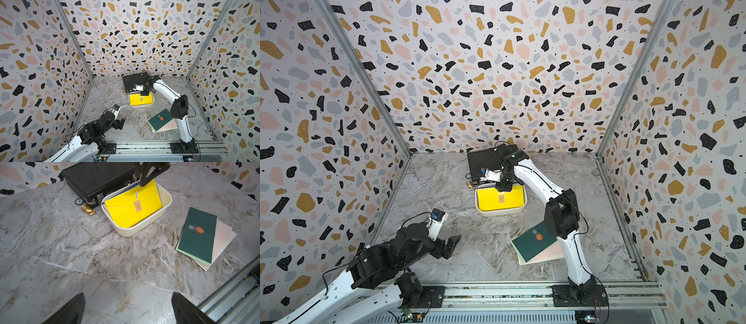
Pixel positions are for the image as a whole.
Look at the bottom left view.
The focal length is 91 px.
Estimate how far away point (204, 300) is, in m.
0.262
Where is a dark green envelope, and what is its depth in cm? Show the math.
Location: (197, 235)
Endpoints: (183, 230), (213, 239)
Span in the image = √((213 - 183)² + (239 - 230)²) = 31 px
Real span ≈ 11.2 cm
Depth = focal length × real span / span in the image = 91 × 11.2 / 31 = 32.9 cm
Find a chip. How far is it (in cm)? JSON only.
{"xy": [79, 201], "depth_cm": 39.5}
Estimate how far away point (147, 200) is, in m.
0.354
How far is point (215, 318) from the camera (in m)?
0.245
